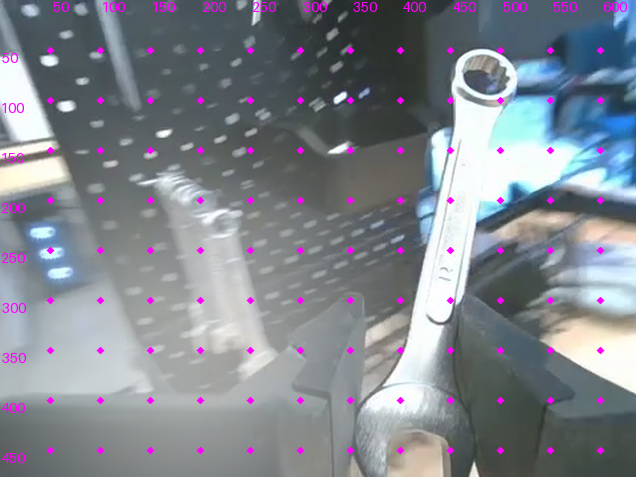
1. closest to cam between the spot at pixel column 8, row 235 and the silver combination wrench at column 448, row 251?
silver combination wrench at column 448, row 251
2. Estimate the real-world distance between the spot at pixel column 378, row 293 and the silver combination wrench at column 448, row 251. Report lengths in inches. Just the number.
14.4
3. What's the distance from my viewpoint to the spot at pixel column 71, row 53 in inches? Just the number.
10.3
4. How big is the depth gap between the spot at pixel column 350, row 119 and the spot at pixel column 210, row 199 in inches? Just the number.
4.5
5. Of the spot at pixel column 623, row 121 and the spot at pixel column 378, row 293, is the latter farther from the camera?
no
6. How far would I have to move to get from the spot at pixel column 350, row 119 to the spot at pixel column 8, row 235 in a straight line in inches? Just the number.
103.1
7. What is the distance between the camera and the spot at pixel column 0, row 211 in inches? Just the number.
92.0
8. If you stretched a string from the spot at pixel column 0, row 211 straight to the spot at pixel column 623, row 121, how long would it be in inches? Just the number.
149.1
